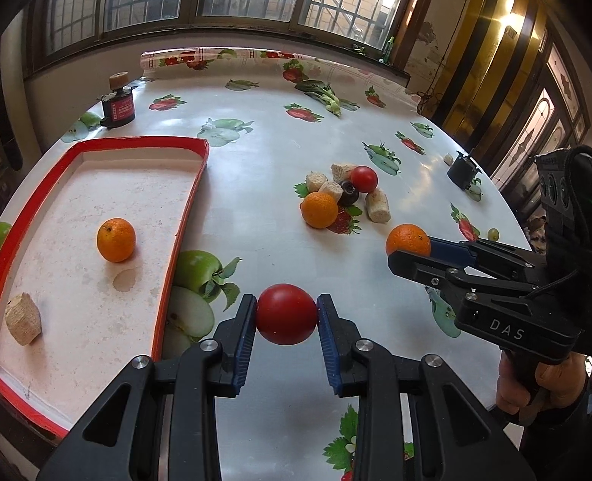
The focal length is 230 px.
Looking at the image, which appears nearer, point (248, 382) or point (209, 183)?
point (248, 382)

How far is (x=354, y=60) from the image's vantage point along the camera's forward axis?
1054 millimetres

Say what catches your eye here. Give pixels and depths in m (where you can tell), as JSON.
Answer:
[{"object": "red-rimmed tray", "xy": [183, 204]}, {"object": "leafy green vegetable", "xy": [324, 94], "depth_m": 0.475}, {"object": "small green grape", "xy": [493, 233]}, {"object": "red tomato", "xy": [285, 314], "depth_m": 0.105}, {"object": "black jar", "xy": [118, 105], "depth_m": 0.245}, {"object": "beige chunk", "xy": [22, 323]}]

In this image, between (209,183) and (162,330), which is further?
(209,183)

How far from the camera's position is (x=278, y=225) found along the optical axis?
0.223m

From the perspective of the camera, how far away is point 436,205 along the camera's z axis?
330mm

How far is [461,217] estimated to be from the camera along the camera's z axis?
337 mm

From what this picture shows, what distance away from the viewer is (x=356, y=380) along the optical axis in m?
0.066

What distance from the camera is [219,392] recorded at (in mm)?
64

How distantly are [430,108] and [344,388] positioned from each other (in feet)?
5.865

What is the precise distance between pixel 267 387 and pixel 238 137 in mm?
304

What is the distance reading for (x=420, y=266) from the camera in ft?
0.455

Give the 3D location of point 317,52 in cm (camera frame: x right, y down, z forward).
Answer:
(13.7, -107.0, 101.5)

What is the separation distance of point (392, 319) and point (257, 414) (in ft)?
0.451

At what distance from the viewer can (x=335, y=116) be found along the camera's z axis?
0.440 m

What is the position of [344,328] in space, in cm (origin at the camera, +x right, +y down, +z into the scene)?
(2.1, 3.8, 9.4)

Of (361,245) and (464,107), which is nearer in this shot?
(361,245)

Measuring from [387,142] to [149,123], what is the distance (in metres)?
0.447
